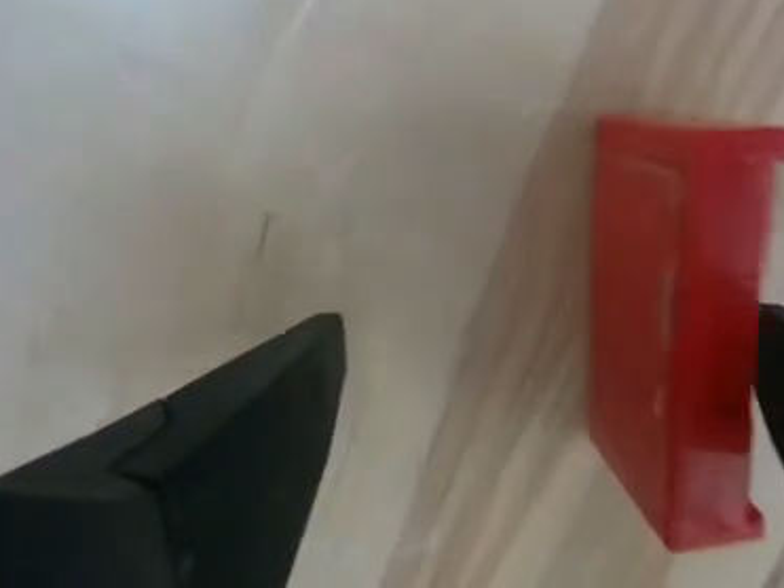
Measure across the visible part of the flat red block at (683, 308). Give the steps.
Physical size ≈ 6.0 cm
Edges: (667, 546), (696, 126)
Size in pixels = √((696 - 667)² + (546 - 126)²) = 421 px
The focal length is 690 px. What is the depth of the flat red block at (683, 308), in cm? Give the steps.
Distance = focal length · physical size / size in pixels = 690 · 6.0 / 421 = 9.8 cm
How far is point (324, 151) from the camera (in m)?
0.112
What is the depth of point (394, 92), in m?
0.113
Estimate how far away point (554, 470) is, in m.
0.133
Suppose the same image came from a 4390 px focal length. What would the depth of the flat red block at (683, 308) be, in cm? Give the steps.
Distance = focal length · physical size / size in pixels = 4390 · 6.0 / 421 = 62.6 cm
